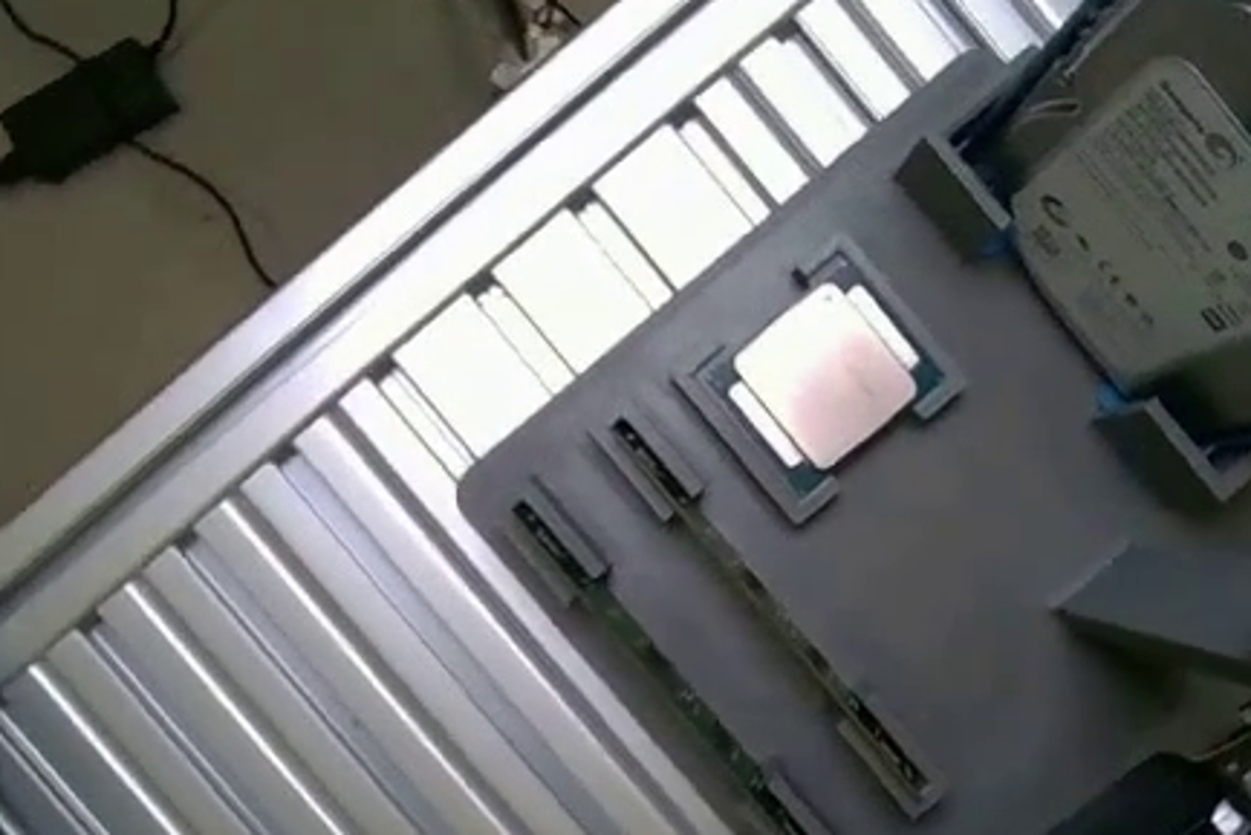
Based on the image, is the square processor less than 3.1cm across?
no
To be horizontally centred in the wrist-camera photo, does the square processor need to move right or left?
left
